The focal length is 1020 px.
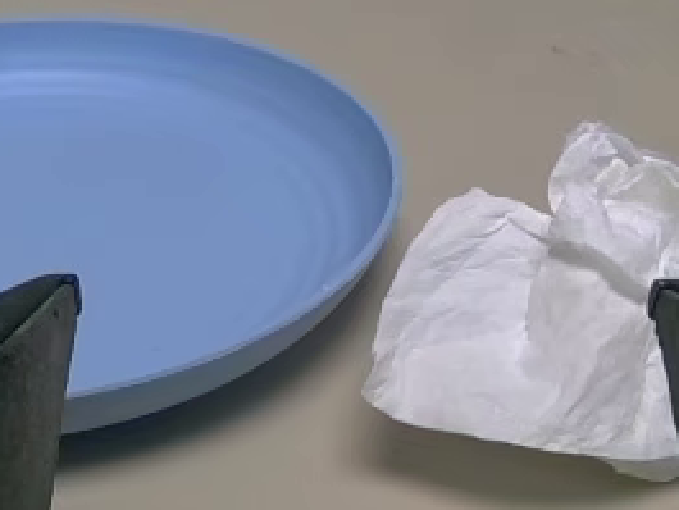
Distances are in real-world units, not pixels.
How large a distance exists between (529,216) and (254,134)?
0.11m

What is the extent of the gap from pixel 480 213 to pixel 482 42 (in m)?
0.22

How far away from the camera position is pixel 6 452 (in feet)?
0.30

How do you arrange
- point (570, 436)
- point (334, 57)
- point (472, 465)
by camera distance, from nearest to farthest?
point (570, 436) → point (472, 465) → point (334, 57)

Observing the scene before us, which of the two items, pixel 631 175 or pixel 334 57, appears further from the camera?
pixel 334 57

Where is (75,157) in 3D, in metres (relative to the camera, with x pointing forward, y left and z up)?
(0.281, 0.075, 0.028)

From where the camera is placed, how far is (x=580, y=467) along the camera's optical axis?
20.0cm

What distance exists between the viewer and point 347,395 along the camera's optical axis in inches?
8.45

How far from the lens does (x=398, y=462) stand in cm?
19.9

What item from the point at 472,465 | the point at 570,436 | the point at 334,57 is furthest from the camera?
the point at 334,57

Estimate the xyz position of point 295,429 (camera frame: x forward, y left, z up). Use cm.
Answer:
(20.5, 0.9, -3.5)

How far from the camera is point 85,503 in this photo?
0.609 feet

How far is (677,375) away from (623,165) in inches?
3.73

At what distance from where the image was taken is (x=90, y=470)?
192 mm

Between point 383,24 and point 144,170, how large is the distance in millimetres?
162

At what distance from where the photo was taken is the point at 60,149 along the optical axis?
0.28m

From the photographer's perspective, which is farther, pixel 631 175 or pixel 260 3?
pixel 260 3

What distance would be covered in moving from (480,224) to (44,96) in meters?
0.17

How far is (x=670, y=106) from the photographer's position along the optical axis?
35.1 cm

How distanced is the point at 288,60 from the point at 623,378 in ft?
0.49

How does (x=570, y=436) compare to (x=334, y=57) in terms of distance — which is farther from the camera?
(x=334, y=57)

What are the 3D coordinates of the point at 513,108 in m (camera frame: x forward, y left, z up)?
(0.343, -0.058, 0.050)

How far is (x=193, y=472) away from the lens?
0.635ft
